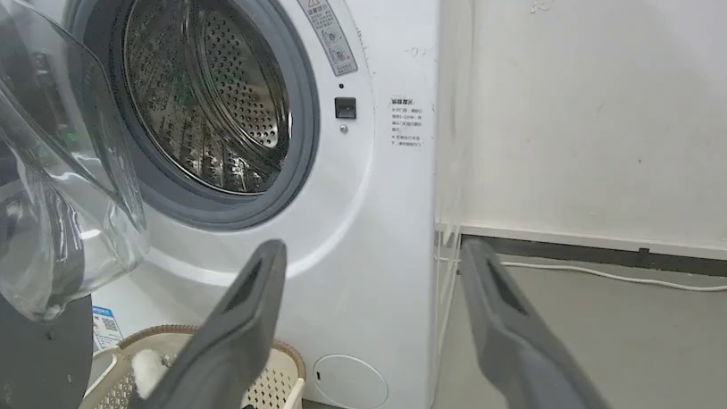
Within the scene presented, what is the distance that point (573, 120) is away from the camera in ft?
2.913

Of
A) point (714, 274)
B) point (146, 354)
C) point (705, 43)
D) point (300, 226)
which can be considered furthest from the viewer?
point (714, 274)

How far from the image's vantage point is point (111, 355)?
61.4cm

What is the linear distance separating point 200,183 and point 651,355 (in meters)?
0.800

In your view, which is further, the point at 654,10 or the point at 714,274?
the point at 714,274

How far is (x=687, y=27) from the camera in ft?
2.520

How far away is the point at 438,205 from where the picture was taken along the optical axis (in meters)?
0.478

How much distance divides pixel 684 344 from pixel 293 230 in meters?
0.730

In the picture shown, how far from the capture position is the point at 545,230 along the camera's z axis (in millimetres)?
1004

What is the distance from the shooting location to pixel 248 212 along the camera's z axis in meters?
0.564

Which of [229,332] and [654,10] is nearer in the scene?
[229,332]

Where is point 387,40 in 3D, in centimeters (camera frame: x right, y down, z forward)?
(2.1, -14.7, 40.3)

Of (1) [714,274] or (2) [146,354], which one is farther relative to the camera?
(1) [714,274]

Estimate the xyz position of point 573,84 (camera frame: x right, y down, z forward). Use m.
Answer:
(0.405, -0.232, 0.860)

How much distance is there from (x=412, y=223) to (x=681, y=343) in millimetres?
640

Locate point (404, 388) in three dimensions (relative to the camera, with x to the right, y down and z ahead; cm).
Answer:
(5.5, 25.1, 59.1)

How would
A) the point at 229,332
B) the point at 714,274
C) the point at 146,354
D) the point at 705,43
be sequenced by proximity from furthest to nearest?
the point at 714,274 > the point at 705,43 > the point at 146,354 > the point at 229,332

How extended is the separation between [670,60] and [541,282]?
487 mm

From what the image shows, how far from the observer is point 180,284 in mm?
631

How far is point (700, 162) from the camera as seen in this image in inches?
33.48

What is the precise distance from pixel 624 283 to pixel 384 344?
653mm

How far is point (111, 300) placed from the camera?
0.700m

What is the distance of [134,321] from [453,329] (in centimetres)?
56.7
